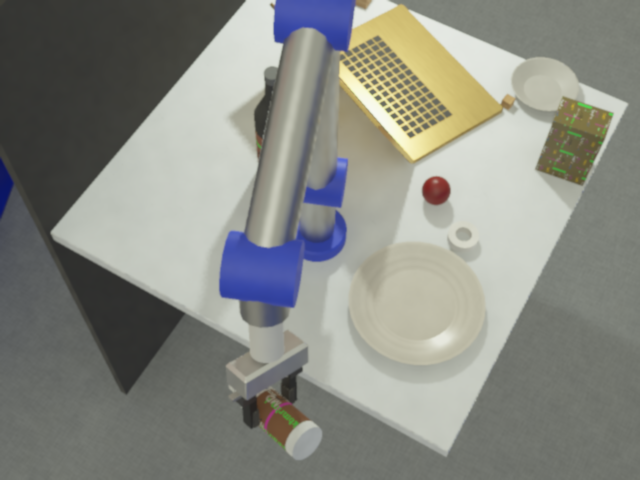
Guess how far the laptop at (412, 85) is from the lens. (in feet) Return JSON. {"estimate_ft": 6.3}
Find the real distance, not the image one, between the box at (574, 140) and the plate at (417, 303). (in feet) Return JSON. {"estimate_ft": 1.4}
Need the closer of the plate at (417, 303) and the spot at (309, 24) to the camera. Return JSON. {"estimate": "spot at (309, 24)"}
